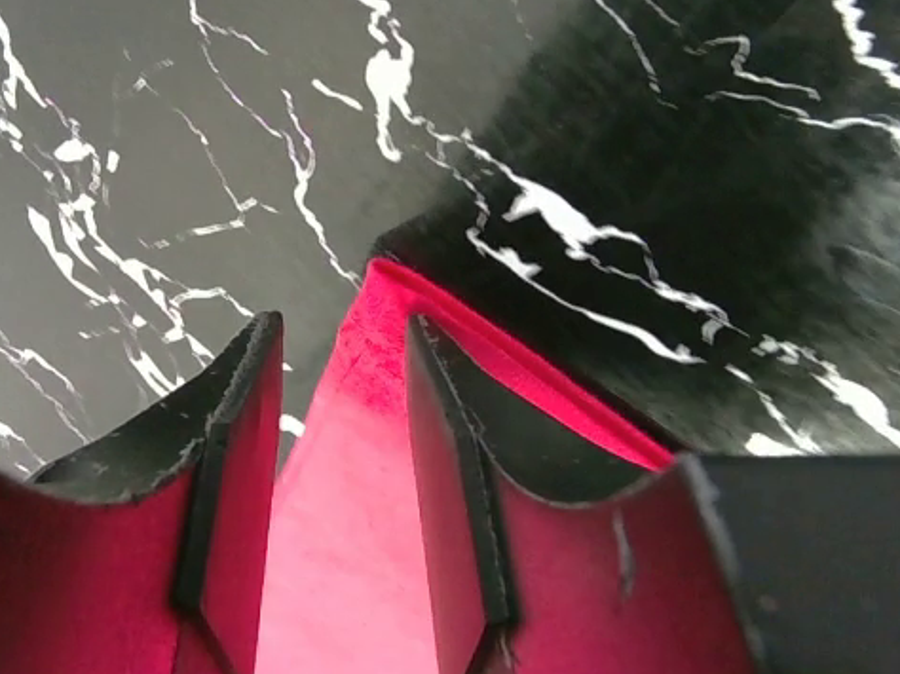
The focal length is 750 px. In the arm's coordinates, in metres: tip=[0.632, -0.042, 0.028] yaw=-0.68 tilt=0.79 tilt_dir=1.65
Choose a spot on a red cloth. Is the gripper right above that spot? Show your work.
Red cloth: pixel (346, 616)
Where the gripper would land: (369, 315)
Gap right in the picture ~ -0.010 m
Gap up in the picture ~ -0.092 m
Picture right, in the arm's axes = (cos(yaw), sin(yaw)) = (cos(-0.68), sin(-0.68)) = (0.778, -0.629)
Picture up, in the arm's axes = (-sin(yaw), cos(yaw)) = (0.629, 0.778)
Move = gap right * picture right + gap up * picture up = -0.010 * (0.778, -0.629) + (-0.092) * (0.629, 0.778) = (-0.066, -0.065) m
Goal = tip + move = (0.632, -0.042) + (-0.066, -0.065) = (0.566, -0.107) m
Distance to move = sqrt((-0.066)**2 + (-0.065)**2) = 0.093 m
Lined up (within 0.02 m)? 0.093 >= 0.02, so no
